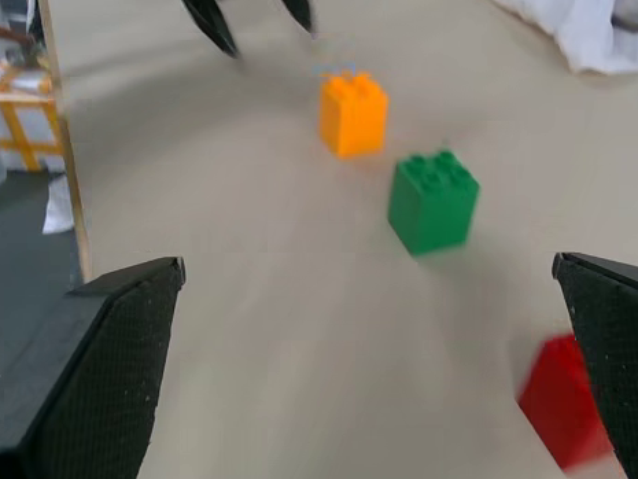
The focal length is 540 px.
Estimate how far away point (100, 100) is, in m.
0.39
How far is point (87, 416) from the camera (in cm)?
6.4
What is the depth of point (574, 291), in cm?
10.0
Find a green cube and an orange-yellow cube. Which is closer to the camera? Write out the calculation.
Green cube: at (432, 199), depth ≈ 25.6 cm
Orange-yellow cube: at (353, 100), depth ≈ 32.9 cm
Compare the depths: 25.6 < 32.9
Answer: green cube
